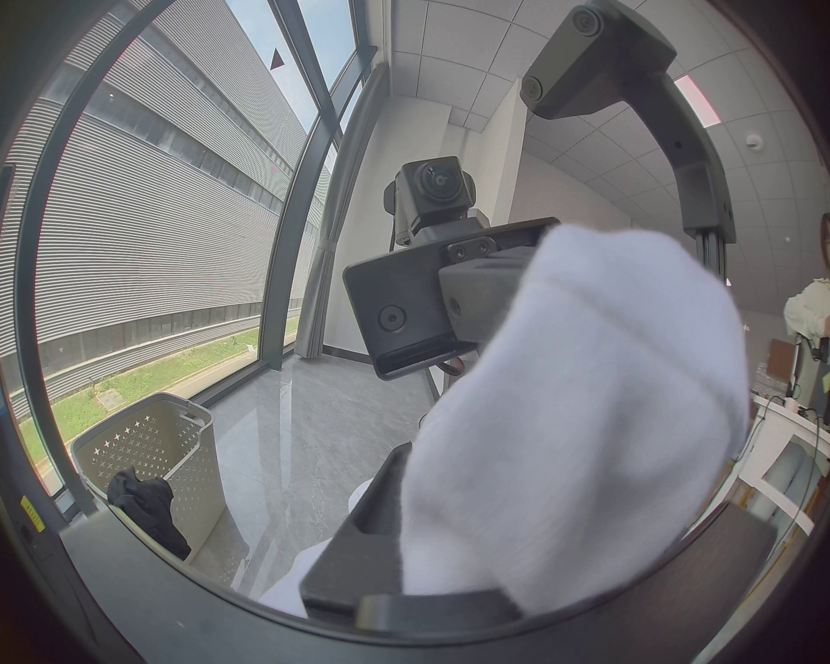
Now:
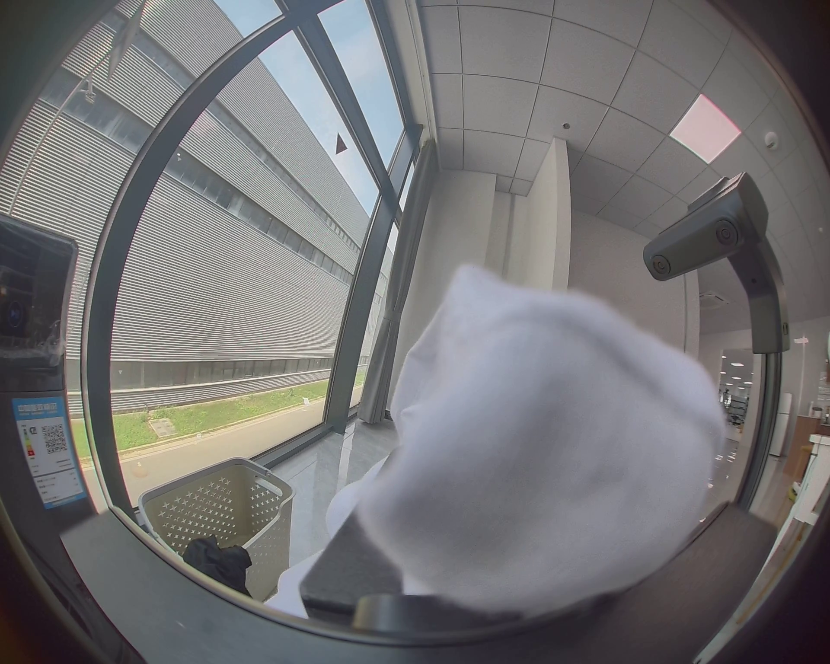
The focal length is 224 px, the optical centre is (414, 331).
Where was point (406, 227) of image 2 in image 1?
[346, 151]
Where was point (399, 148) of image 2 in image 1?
[346, 68]
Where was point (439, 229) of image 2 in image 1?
[382, 157]
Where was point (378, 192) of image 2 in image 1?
[316, 112]
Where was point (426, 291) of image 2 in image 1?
[365, 221]
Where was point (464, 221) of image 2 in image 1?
[411, 150]
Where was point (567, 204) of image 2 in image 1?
[519, 142]
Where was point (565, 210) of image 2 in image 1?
[515, 148]
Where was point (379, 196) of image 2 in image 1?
[318, 116]
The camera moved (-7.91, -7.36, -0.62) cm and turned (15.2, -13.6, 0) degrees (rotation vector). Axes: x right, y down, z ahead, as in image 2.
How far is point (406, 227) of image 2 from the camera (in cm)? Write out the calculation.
In image 1: (346, 151)
Lens distortion: too large to triangulate
Estimated depth ≈ 185.1 cm
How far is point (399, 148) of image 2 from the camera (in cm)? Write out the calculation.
In image 1: (346, 68)
Lens distortion: too large to triangulate
Estimated depth ≈ 165.8 cm
